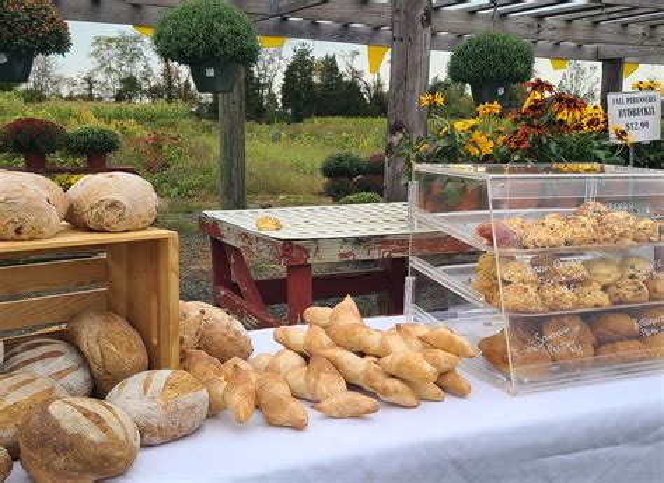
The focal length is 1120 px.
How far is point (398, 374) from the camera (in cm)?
253.9
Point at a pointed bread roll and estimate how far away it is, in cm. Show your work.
Location: (348, 405)
Edges: (314, 406), (378, 405)
Size in the image = √((378 - 314)² + (406 - 405)²) = 64 px
Actual size ≈ 14.1 cm
Depth = focal length · actual size / size in the image = 1120 · 14.1 / 64 = 246.8 cm
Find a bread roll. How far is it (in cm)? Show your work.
Location: (77, 441)
Edges: (20, 444), (139, 437)
Size in the image = √((139 - 20)² + (444 - 437)²) = 119 px
Actual size ≈ 22.7 cm
Depth = focal length · actual size / size in the image = 1120 · 22.7 / 119 = 213.6 cm
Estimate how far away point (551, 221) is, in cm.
272.7
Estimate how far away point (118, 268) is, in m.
2.726
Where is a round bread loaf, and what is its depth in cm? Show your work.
Location: (163, 403)
Edges: (107, 396), (206, 410)
Size in the image = √((206 - 107)² + (410 - 396)²) = 100 px
Actual size ≈ 20.9 cm
Depth = focal length · actual size / size in the image = 1120 · 20.9 / 100 = 234.1 cm
